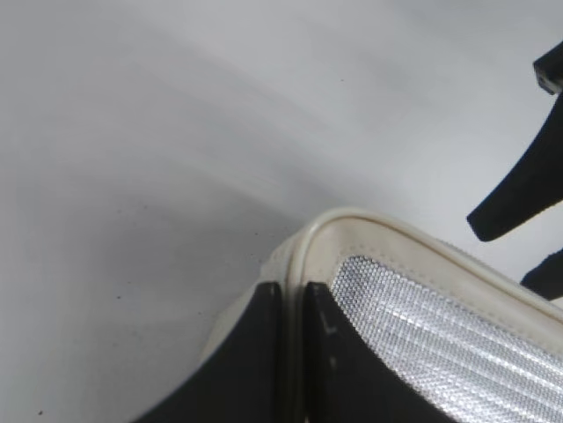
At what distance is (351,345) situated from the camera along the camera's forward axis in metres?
0.085

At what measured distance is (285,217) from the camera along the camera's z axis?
272 millimetres

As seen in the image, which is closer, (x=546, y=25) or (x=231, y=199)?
(x=231, y=199)

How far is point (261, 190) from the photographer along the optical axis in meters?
0.273

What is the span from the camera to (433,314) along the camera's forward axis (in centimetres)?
16.0

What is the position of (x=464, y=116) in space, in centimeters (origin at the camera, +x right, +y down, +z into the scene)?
(14.2, -6.2, 33.8)

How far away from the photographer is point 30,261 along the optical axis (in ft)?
0.741

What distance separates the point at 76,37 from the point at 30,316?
6.60 inches

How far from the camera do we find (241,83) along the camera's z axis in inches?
11.56

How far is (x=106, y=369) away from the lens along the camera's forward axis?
0.220 metres

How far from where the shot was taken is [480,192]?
319 millimetres

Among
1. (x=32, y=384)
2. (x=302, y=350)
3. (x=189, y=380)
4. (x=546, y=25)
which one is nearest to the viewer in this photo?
(x=189, y=380)

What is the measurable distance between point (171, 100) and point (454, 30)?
24.4cm

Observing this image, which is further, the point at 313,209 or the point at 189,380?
the point at 313,209

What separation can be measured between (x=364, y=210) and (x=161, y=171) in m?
0.151

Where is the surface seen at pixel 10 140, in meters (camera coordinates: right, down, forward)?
(-0.150, -0.031, 0.242)

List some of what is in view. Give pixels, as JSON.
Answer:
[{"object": "grey mesh panel", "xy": [439, 344]}]

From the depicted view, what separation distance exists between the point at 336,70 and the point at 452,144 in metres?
0.103
